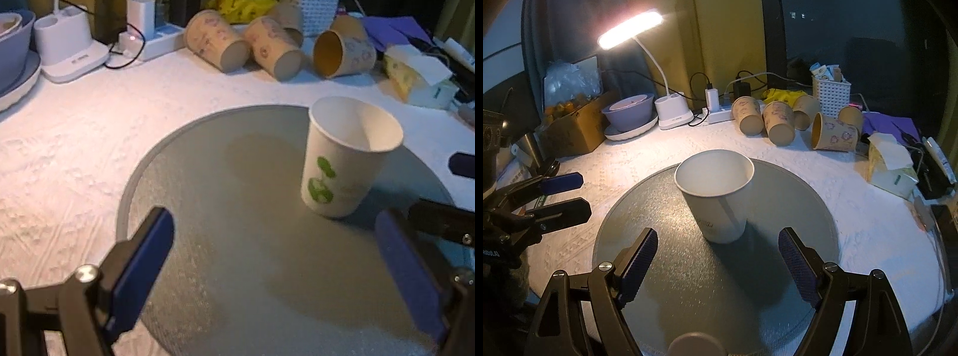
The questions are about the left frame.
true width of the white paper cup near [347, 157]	6 cm
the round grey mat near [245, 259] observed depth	20 cm
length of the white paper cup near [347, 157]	10 cm
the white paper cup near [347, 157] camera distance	20 cm
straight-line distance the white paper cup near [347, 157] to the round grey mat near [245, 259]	10 cm
